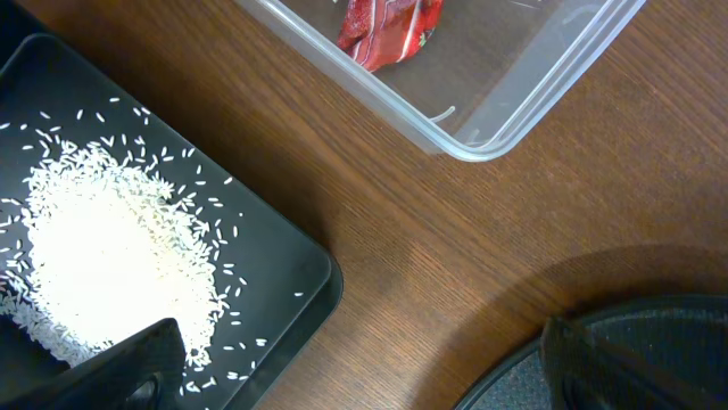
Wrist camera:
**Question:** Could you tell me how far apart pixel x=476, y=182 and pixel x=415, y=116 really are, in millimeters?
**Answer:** That's roughly 116 mm.

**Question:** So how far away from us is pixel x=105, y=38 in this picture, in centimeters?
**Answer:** 24.2 cm, roughly.

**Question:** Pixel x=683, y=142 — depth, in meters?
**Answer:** I'd say 0.251 m.

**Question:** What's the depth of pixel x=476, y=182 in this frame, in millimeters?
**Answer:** I'd say 248 mm.

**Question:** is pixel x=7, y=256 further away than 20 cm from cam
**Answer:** yes

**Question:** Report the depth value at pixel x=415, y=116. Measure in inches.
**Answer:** I'd say 5.8 in.

